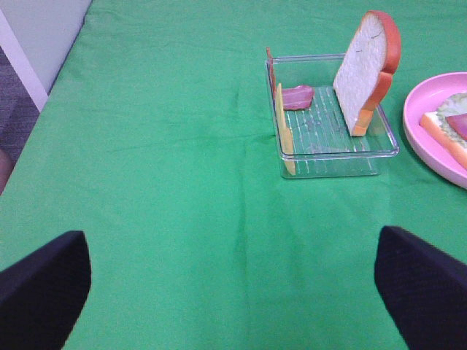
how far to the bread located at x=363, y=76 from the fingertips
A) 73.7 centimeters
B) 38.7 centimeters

B)

